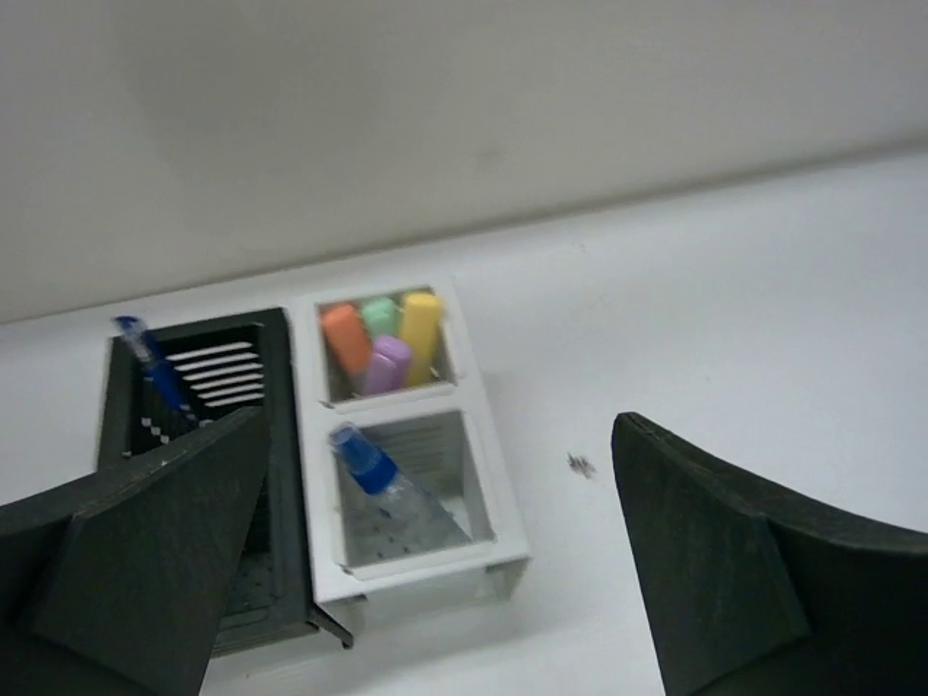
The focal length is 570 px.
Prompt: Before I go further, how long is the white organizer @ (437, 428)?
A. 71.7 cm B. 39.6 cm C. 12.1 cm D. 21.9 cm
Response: D

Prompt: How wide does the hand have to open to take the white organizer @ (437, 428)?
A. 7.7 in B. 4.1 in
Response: B

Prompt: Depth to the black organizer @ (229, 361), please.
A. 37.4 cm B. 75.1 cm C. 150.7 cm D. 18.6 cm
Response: A

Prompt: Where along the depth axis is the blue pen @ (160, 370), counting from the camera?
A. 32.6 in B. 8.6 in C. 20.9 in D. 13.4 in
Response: D

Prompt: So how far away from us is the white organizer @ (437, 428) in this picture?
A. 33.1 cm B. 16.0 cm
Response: A

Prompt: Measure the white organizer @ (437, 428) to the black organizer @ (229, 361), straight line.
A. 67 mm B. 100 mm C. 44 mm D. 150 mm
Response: D

